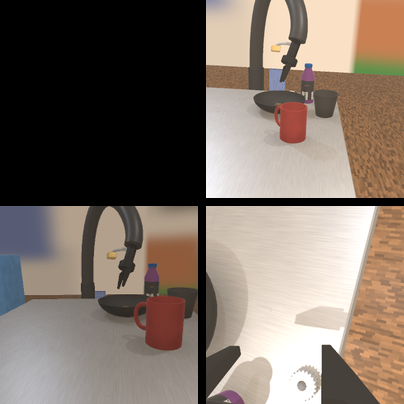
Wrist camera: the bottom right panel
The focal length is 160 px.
**Is the gear located at 299,388 within 0.043 m of the gripper's line of approach? Answer yes or no.**
no

